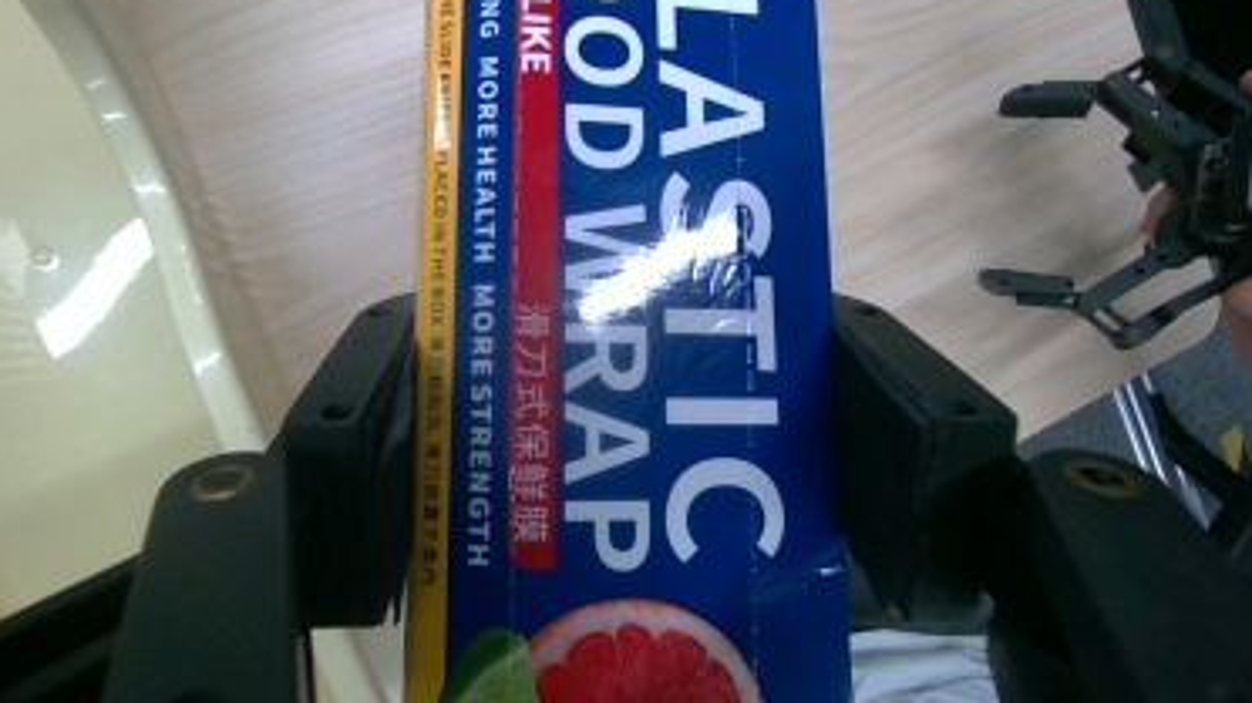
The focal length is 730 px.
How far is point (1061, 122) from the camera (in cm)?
43.9
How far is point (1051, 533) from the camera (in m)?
0.061
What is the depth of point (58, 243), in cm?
31.1
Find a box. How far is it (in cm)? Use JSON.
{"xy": [631, 576], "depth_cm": 8.4}
